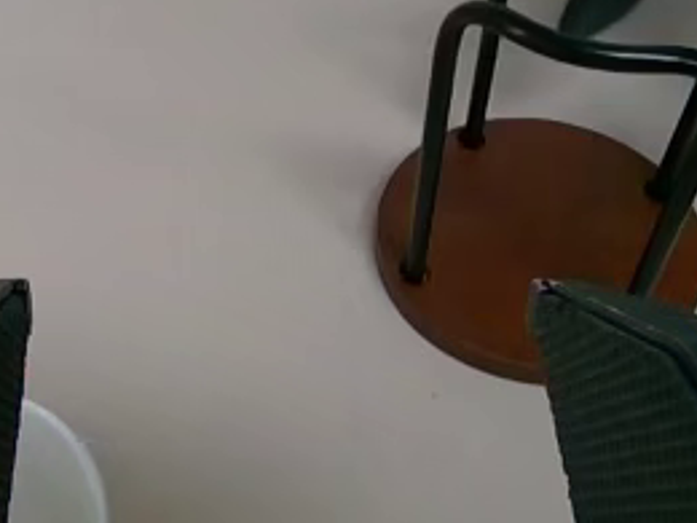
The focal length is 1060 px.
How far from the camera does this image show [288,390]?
1.097 ft

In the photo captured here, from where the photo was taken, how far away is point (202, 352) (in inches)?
13.38

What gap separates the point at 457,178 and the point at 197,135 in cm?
9.6

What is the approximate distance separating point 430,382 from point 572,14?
0.12 meters

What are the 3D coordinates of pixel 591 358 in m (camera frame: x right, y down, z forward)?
(0.020, 0.008, 0.096)

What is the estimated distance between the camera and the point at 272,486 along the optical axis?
31.6 cm

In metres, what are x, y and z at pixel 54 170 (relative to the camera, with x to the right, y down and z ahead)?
(-0.108, -0.034, 0.381)

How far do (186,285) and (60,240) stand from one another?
0.162ft

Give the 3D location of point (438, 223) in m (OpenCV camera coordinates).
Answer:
(0.029, -0.013, 0.366)

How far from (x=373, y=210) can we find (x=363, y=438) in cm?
8.7

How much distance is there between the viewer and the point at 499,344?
0.34 m

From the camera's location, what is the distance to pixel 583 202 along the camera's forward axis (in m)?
0.37

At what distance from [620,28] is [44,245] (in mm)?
240

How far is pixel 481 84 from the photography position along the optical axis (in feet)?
1.21

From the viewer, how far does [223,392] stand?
332 millimetres

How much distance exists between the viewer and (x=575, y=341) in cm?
10.0

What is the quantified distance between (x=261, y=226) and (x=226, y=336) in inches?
1.80

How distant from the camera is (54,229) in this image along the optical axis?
1.199 feet
